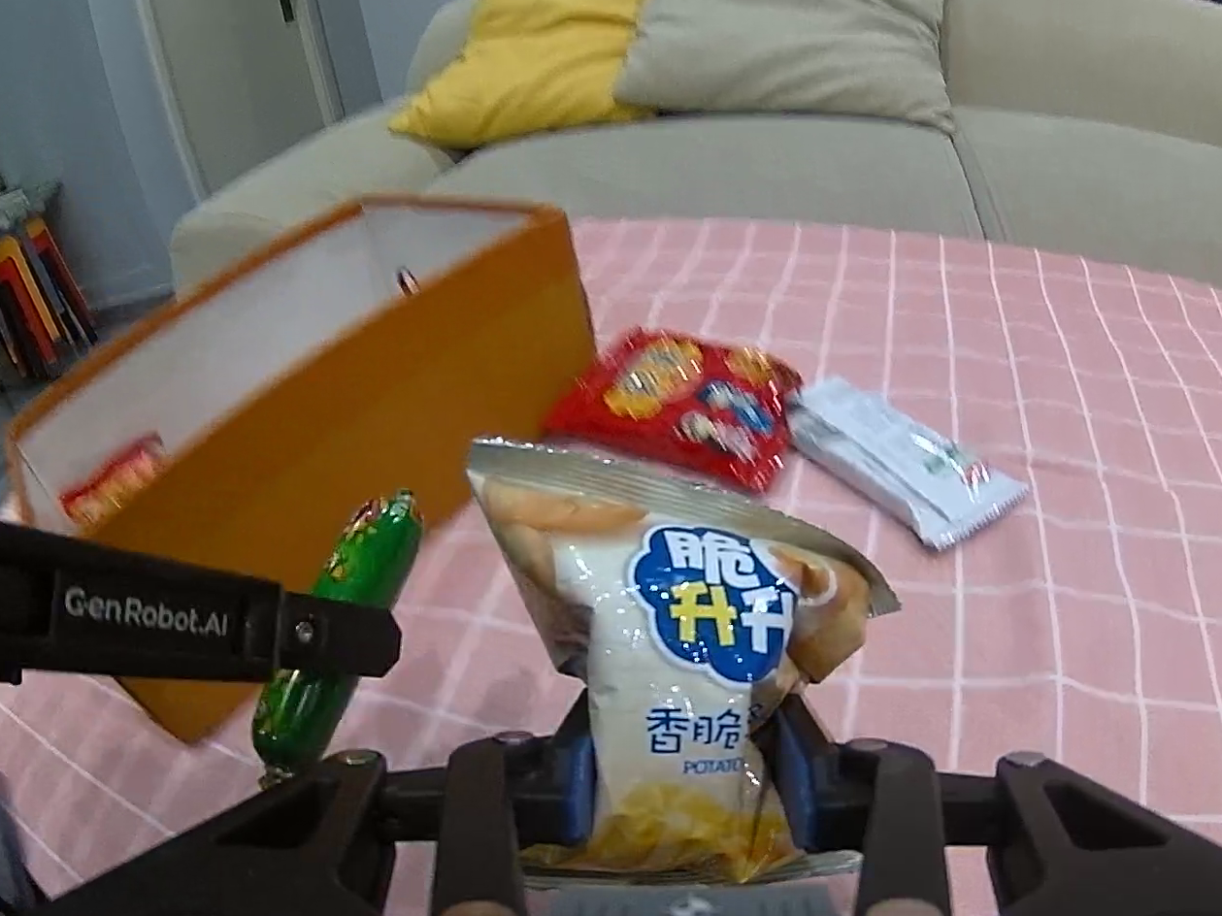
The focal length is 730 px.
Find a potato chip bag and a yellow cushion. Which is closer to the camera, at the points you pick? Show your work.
Potato chip bag: at (690, 601), depth ≈ 11.7 cm
Yellow cushion: at (549, 35), depth ≈ 88.8 cm
Comparison: 11.7 < 88.8
Closer to the camera: potato chip bag
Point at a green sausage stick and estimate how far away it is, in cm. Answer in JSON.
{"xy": [296, 718], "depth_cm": 16.0}
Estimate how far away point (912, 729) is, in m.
0.239
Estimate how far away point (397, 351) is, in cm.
28.3
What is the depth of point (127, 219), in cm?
168.2
